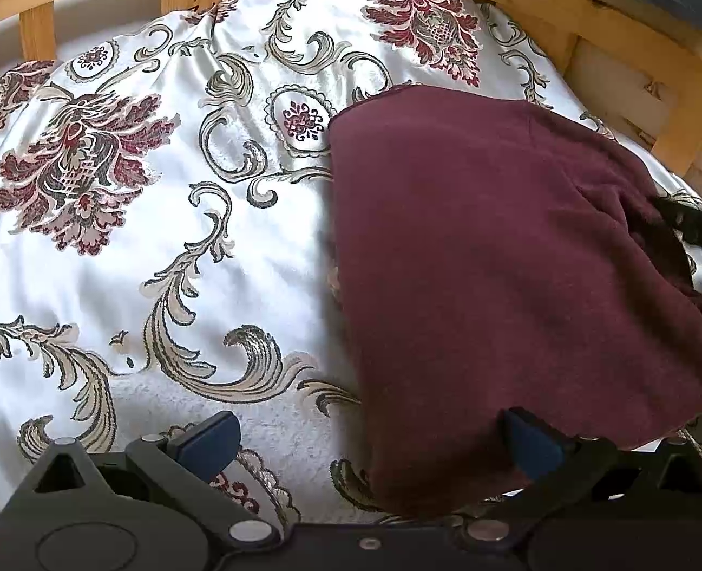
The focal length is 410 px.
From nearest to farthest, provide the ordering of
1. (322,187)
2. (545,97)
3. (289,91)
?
(322,187)
(289,91)
(545,97)

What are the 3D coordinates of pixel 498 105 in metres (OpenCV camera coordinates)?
(0.116, -0.147, 0.288)

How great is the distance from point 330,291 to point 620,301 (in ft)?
0.532

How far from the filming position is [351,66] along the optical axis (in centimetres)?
34.1

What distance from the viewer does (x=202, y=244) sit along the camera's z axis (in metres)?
0.253

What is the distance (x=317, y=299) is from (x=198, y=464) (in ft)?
0.449

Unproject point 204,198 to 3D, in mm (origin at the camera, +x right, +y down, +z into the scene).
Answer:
(-107, -65, 278)

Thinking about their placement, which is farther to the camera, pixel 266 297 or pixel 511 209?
pixel 266 297

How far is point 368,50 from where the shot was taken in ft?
1.125

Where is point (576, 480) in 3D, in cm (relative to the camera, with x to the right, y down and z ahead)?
(4.8, 4.1, 6.9)

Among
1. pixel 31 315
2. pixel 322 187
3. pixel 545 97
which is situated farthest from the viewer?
pixel 545 97

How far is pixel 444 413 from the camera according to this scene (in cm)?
15.2

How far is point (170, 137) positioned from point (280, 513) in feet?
0.901

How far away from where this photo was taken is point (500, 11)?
1.365 ft

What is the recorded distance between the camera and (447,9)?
38.8 centimetres

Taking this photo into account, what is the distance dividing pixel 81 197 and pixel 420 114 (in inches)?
10.31

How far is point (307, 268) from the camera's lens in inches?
9.74

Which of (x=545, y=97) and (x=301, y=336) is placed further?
(x=545, y=97)

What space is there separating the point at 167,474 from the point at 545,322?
0.165 metres

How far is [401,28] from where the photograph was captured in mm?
361

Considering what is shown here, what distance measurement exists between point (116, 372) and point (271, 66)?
0.979ft

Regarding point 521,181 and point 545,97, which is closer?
point 521,181

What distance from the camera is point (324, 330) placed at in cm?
22.1
